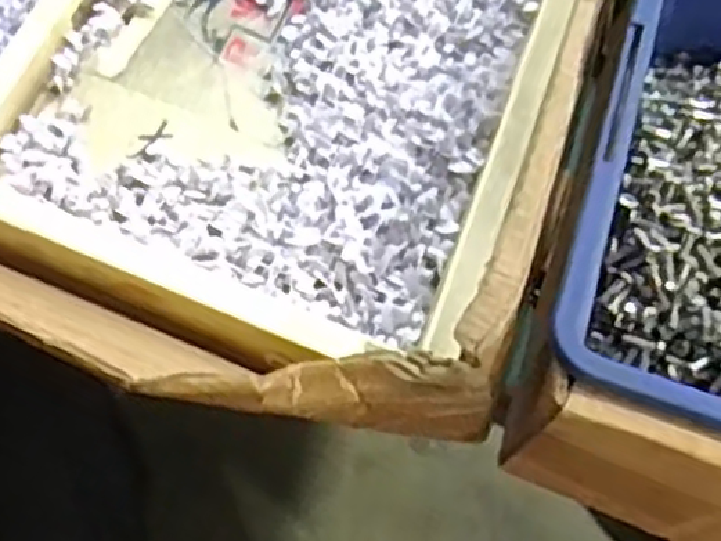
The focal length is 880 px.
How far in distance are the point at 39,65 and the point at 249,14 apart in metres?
0.08

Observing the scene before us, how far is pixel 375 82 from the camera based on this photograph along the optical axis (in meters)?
0.29

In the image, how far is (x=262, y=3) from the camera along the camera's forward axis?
0.32 metres

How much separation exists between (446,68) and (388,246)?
0.224 ft

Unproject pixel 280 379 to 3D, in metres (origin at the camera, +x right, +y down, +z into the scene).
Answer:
(-0.022, 0.028, 0.235)

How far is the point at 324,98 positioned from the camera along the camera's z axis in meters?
0.29

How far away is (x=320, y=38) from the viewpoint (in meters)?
0.30

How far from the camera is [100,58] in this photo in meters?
0.30

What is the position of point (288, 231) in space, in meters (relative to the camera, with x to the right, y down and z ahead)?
(-0.023, -0.012, 0.271)

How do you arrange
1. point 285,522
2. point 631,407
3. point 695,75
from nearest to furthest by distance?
point 631,407, point 695,75, point 285,522

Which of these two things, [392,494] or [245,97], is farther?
[392,494]

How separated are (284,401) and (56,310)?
0.234 ft

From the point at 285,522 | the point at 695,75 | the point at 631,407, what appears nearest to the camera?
the point at 631,407

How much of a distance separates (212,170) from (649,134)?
12.6 cm

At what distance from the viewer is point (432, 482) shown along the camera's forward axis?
1.02 metres

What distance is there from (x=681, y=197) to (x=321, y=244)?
0.316 ft

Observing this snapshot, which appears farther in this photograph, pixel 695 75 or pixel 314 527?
pixel 314 527

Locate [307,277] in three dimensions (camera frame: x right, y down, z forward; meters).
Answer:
(-0.017, 0.002, 0.269)

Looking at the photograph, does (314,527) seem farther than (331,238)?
Yes

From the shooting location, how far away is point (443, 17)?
1.011ft

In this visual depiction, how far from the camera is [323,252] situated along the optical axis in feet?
0.89

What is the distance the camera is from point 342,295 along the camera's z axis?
0.886 feet

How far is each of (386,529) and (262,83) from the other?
0.78 m
